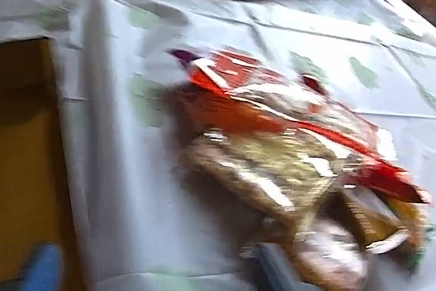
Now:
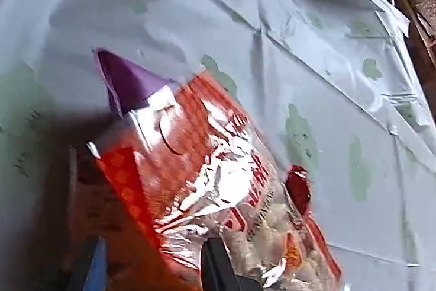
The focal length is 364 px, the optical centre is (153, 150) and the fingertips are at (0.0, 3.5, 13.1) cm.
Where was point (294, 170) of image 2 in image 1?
[304, 77]
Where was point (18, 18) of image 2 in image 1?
[124, 56]
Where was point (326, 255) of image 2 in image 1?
[355, 115]
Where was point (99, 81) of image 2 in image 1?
[177, 70]
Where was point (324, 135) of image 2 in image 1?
[323, 60]
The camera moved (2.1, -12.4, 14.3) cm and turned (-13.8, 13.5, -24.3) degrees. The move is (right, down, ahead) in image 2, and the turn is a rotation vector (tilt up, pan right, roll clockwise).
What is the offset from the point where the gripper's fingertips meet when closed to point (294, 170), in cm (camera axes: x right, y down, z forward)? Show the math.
Same point in image 1: (304, 77)
Lens distortion: significant, but it mostly cancels in the depth
Corrected for the turn = (304, 77) rotated by (13.8, -13.5, 24.3) degrees = (252, 43)
Parallax in y = 43 - 170 = -127 px
Pixels from centre = 43 - 150 = -107 px
Depth = (focal length * move down - pixels from centre * move ahead) / parallax = (364 * (-12.4) - (-107) * 14.3) / (-127) = (-4513.6 - (-1530.1)) / (-127) = -2983.5 / (-127) = 23.5 cm
Right of the camera ≈ 9.6 cm
Down from the camera ≈ 1.4 cm
Offset = (right, down, depth) - fingertips = (9.6, 1.4, 23.5) - (0.0, 3.5, 13.1) = (9.6, -2.1, 10.4) cm
Is that point where the fingertips would close? no
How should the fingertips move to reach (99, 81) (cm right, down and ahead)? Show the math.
Same point in image 1: (177, 70)
Lens distortion: small
Corrected for the turn = (177, 70) rotated by (13.8, -13.5, 24.3) degrees = (145, -26)
Parallax in y = -26 - 81 = -107 px
Pixels from centre = -26 - 150 = -176 px
Depth = (focal length * move down - pixels from centre * move ahead) / parallax = (364 * (-12.4) - (-176) * 14.3) / (-107) = (-4513.6 - (-2516.8)) / (-107) = -1996.8 / (-107) = 18.7 cm
Right of the camera = (x - centre x) * depth / focal length = (99 - 153) * 18.7 / 364 = -2.8 cm
Down from the camera = (y - centre y) * depth / focal length = (81 - 150) * 18.7 / 364 = -3.5 cm
Offset = (right, down, depth) - fingertips = (-2.8, -3.5, 18.7) - (0.0, 3.5, 13.1) = (-2.8, -7.0, 5.6) cm
Is that point where the fingertips would close? no
